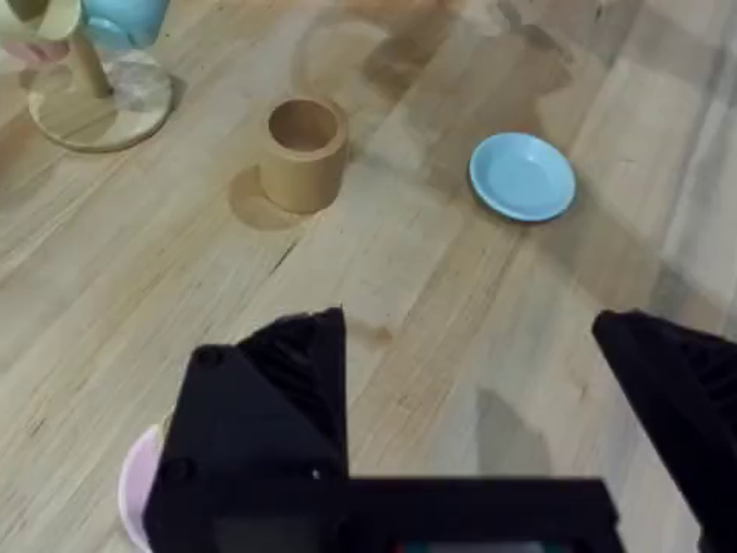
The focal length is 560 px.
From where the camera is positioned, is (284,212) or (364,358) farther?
(284,212)

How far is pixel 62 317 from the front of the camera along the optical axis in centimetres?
33.4

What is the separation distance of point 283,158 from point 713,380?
26.4 cm

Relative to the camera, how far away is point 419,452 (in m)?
0.326

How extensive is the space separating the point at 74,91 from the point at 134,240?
0.134 metres

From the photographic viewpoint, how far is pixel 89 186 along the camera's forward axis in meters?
0.378

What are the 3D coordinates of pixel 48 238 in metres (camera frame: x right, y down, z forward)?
(-0.209, -0.025, 0.356)

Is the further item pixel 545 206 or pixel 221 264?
pixel 545 206

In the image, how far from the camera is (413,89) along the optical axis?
1.506 ft

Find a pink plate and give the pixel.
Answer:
[140,484]

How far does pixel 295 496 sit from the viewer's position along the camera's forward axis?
12.5 centimetres

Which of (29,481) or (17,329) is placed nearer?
(29,481)

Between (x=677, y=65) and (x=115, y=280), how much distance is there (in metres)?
0.503

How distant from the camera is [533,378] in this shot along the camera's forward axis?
35.6 cm

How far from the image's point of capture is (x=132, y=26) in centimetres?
32.7

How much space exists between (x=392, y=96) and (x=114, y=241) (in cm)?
24.1

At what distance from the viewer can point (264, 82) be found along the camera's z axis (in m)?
0.443

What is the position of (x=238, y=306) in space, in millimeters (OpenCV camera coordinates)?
(-83, 19, 353)
